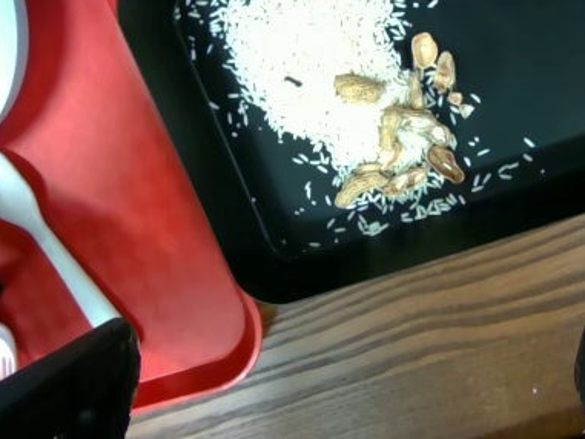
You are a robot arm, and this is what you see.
The gripper's remaining advance to be level with the white plastic utensil at [8, 195] is 194mm.
For the fingers to line up with the white plastic utensil at [8, 195], the hand should shift 215mm left.
